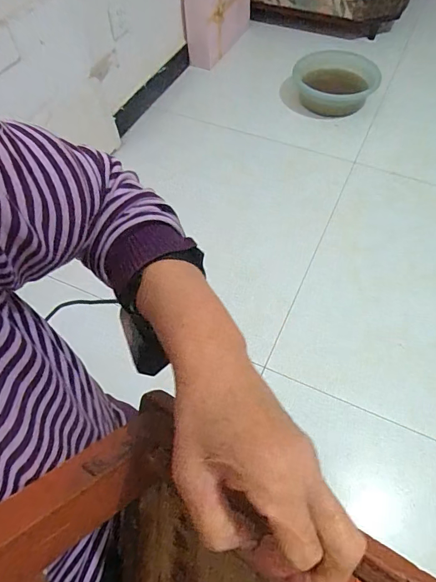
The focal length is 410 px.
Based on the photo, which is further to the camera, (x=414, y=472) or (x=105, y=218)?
(x=414, y=472)

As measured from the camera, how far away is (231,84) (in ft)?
4.93

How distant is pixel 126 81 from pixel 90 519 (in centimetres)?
125.0

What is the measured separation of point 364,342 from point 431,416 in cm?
20.9

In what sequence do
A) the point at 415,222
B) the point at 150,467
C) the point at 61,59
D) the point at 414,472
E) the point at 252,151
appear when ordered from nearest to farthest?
the point at 150,467, the point at 414,472, the point at 61,59, the point at 415,222, the point at 252,151

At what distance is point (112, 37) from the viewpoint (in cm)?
117.0

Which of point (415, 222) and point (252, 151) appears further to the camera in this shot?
point (252, 151)

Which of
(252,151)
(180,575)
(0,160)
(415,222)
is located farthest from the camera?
(252,151)

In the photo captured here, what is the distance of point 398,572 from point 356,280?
86.0 cm

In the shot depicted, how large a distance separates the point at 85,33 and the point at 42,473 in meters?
1.17

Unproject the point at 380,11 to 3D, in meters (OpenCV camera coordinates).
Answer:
(0.604, -1.041, 1.519)

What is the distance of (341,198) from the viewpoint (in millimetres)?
1195

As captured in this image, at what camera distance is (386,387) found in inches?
36.92

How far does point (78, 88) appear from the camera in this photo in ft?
3.58

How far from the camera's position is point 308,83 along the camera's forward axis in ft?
4.66

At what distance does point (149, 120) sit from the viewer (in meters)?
1.40

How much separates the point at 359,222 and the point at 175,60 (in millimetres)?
907

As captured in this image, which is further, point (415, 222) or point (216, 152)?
point (216, 152)

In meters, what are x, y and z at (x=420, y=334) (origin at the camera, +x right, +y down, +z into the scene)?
(0.480, 0.103, 0.982)

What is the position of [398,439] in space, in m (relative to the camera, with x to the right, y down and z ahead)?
(0.388, 0.317, 0.891)

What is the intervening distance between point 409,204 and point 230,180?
1.807 feet

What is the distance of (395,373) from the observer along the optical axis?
95.1 centimetres

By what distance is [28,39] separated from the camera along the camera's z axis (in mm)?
904
